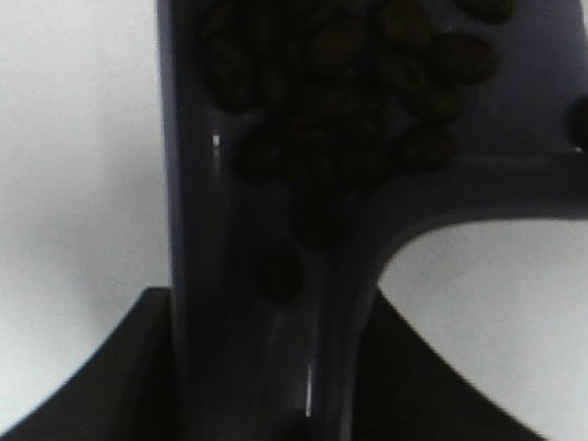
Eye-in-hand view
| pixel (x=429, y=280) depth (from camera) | 14.7 cm |
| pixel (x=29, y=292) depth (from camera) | 14.6 cm |
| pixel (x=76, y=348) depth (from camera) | 15.3 cm |
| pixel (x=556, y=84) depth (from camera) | 12.7 cm |
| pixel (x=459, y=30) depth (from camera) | 12.3 cm |
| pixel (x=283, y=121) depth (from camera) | 12.3 cm |
